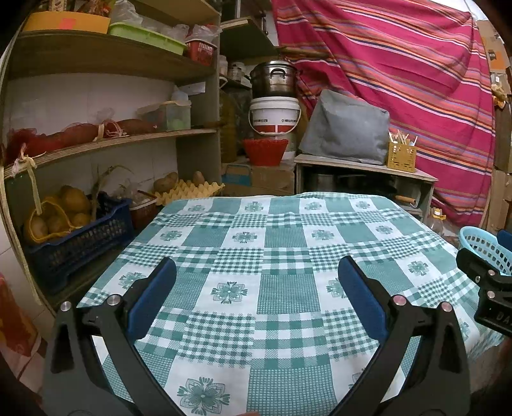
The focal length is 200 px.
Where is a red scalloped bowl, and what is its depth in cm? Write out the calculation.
Location: (264, 152)
Opposite edges: (245, 152), (284, 152)
Apparent size = 284 − 245 = 39 px
Real size ≈ 18.4 cm
Distance from the camera = focal length × real size ÷ apparent size = 200 × 18.4 ÷ 39 = 94.4 cm
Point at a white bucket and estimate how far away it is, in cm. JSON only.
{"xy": [276, 116], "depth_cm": 101.2}
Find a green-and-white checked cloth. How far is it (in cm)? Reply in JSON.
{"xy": [256, 325], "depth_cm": 19.4}
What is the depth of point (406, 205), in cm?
82.5
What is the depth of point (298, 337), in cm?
17.5
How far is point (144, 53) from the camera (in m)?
0.412
